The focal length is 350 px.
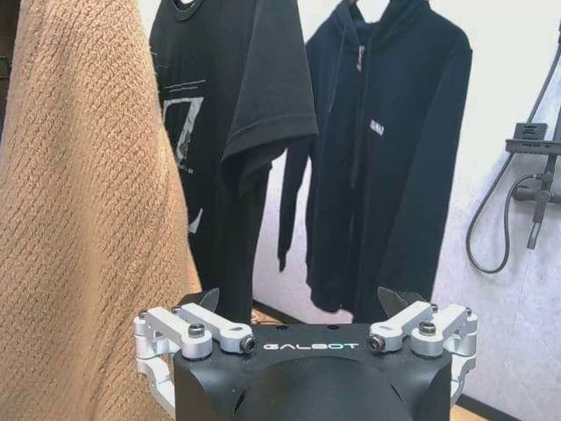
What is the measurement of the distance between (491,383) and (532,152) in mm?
943

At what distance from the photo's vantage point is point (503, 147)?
1310 mm

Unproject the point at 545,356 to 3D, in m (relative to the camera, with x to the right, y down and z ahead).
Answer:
(0.997, 0.536, 1.294)

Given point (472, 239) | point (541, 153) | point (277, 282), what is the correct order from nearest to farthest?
1. point (541, 153)
2. point (472, 239)
3. point (277, 282)

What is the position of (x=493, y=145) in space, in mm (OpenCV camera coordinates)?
(825, -270, 1332)

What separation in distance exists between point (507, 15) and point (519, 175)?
1.955 feet

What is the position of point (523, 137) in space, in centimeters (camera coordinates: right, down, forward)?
(83.1, -26.6, 117.5)

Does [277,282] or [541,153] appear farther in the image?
[277,282]

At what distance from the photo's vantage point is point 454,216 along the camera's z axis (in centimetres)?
143.3

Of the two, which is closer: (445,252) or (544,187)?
(544,187)

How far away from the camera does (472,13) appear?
133.2 centimetres

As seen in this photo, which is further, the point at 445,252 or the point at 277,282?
the point at 277,282

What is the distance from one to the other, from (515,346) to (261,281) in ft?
4.33

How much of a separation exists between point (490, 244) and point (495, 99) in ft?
1.85

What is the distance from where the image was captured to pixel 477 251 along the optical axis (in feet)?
4.59

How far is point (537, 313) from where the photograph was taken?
4.255 feet

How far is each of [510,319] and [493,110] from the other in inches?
32.41

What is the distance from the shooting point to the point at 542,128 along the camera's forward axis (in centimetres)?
115.7

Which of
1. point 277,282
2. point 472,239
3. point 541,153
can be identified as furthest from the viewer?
point 277,282

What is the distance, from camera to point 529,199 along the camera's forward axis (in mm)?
1233

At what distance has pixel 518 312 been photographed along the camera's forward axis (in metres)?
1.33

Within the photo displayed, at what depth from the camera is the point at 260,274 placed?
2136mm

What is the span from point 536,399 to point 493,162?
0.93 metres
